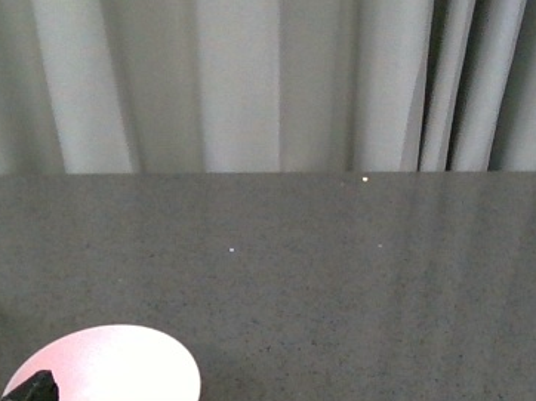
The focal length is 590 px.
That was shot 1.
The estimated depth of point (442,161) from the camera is 72.6 centimeters.
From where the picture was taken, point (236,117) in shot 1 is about 69.6 centimeters away.
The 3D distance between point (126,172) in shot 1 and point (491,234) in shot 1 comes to 42.8 centimeters.
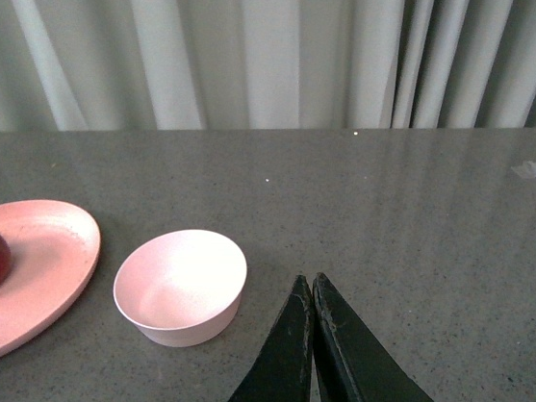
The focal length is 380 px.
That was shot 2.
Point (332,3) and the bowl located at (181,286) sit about 47.4 centimeters from each other.
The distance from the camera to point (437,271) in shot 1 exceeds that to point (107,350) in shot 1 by 13.9 centimeters.
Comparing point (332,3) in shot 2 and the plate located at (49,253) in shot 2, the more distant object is point (332,3) in shot 2.
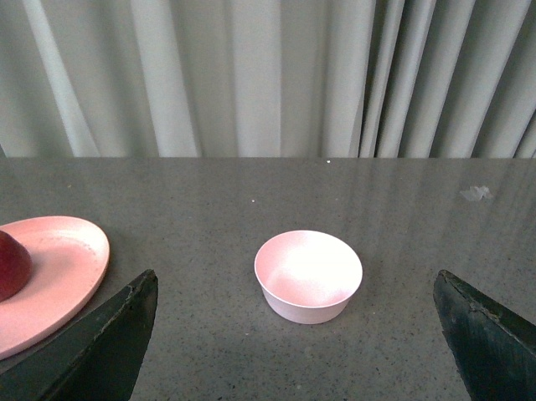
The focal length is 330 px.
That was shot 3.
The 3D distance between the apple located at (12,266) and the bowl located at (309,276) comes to 35.1 centimeters.
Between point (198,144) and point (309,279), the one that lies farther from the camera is point (198,144).
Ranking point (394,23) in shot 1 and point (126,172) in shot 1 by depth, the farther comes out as point (126,172) in shot 1.
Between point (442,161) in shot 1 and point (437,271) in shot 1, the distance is 22.3 centimeters.
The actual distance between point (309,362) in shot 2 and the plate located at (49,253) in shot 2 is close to 45.3 centimeters.
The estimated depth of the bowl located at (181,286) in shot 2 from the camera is 39.7 centimeters.
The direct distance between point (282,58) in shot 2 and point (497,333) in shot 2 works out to 49.1 centimeters.
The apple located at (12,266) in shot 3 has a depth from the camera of 38.2 centimeters.
